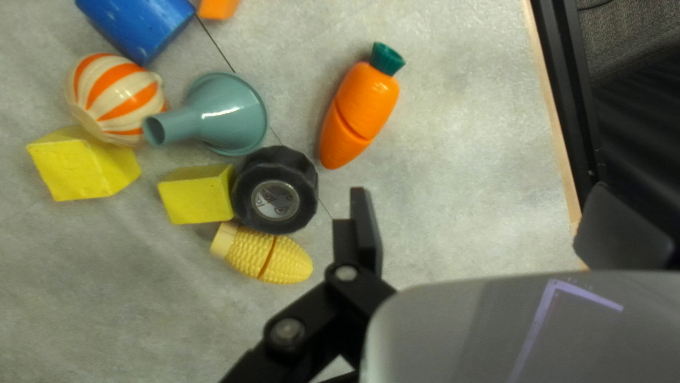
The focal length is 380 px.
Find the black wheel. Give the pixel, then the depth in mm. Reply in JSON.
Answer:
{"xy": [275, 189], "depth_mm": 244}

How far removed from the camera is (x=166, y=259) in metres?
0.31

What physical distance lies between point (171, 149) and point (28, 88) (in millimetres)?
88

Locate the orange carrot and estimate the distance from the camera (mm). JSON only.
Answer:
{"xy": [361, 114], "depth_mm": 215}

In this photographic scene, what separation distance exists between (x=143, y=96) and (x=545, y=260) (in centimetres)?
32.0

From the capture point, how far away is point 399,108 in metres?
0.25

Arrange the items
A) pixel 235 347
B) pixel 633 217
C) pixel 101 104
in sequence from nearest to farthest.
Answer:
pixel 633 217
pixel 101 104
pixel 235 347

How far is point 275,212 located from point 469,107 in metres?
0.14

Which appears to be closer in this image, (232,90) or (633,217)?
(633,217)

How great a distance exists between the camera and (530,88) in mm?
243

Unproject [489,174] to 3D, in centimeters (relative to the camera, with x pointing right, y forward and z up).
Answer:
(10.9, 27.5, 1.4)

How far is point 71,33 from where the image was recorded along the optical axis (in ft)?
0.72

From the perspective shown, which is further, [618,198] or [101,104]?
[101,104]

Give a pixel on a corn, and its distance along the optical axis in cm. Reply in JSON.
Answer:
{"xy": [262, 255], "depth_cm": 26.7}

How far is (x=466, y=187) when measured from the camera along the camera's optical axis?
280 mm

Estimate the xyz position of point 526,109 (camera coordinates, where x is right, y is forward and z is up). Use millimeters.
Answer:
(124, 250, 56)

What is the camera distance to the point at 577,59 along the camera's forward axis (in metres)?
0.24

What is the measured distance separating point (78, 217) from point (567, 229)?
1.237 ft

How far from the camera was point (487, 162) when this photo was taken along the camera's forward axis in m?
0.27

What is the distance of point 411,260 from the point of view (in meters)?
0.32
